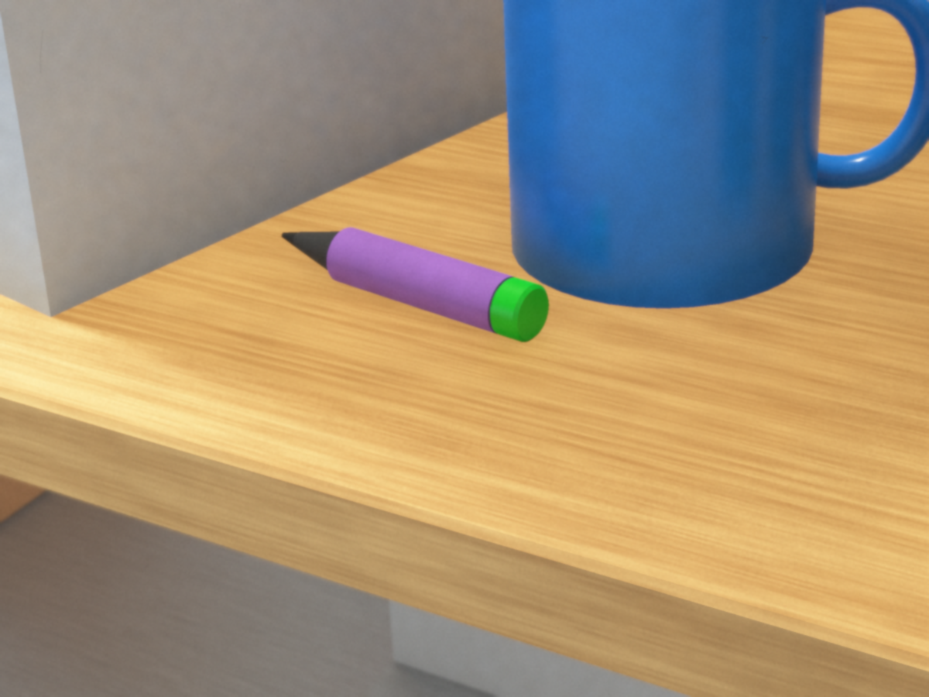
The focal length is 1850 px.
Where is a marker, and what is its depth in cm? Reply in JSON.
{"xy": [429, 281], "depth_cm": 52.0}
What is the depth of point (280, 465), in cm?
46.1
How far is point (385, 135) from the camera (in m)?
0.625
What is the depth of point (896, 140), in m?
0.544
